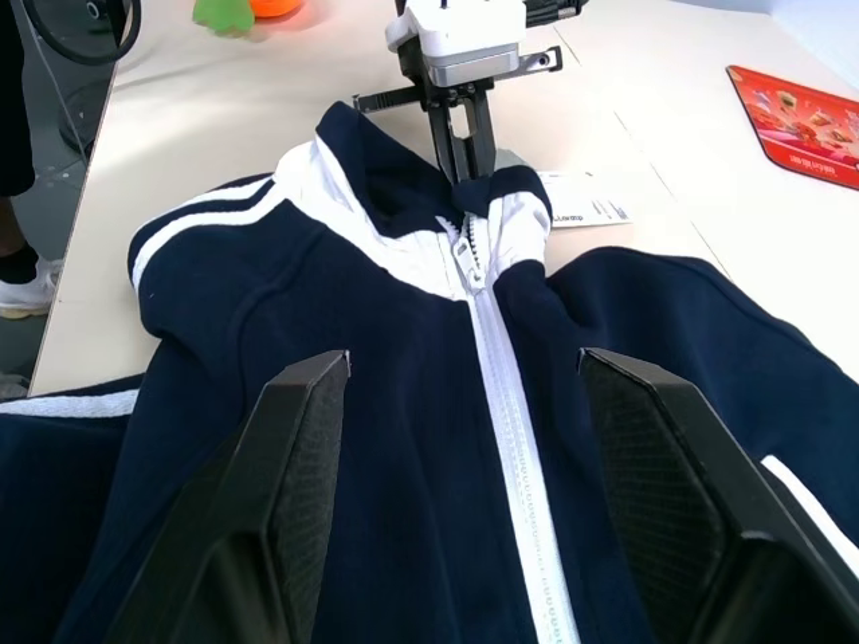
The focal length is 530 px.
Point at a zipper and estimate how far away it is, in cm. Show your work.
Pixel: (499, 368)
Edges: (496, 434), (531, 426)
Size in pixels = √((531 − 496)² + (434 − 426)²) = 36 px
Physical size ≈ 1.4 cm
Depth = focal length × physical size ÷ size in pixels = 530 × 1.4 ÷ 36 = 20.6 cm
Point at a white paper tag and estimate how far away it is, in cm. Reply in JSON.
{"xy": [580, 201], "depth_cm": 36.4}
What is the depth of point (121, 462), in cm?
16.2
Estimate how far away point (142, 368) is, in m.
0.223
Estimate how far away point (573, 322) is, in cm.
21.9
